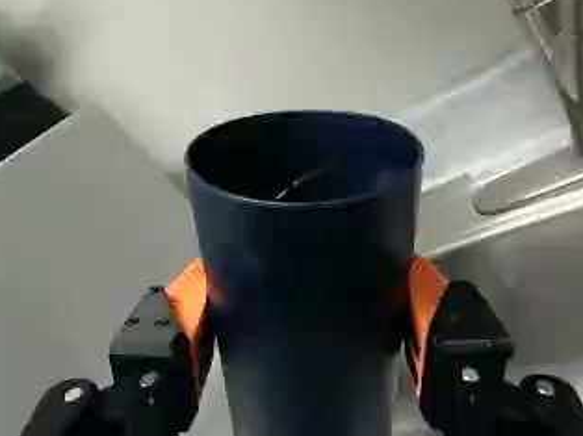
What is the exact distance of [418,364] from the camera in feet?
0.465

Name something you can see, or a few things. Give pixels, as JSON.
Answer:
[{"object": "dark blue cup", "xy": [310, 355]}]

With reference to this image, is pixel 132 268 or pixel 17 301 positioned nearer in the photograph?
pixel 17 301

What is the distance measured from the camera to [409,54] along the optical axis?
481mm

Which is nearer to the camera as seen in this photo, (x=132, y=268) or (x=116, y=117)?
(x=132, y=268)

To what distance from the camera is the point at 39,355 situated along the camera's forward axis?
432 mm

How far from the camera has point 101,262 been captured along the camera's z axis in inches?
19.93

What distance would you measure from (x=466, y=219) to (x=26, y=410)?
446 mm

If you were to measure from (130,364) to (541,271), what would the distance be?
399 mm

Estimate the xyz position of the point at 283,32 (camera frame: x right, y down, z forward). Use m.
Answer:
(-0.010, -0.218, 0.508)

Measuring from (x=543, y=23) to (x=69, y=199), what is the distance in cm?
48.8

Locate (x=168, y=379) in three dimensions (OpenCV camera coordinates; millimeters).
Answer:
(-34, 44, 127)

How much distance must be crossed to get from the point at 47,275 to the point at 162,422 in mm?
401

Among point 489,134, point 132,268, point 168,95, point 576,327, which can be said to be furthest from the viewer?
point 168,95

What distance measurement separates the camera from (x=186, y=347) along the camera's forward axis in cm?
13.9

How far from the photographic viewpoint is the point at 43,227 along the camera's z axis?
0.469 metres

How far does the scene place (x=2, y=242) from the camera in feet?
1.430

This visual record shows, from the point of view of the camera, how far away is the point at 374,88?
0.517 meters
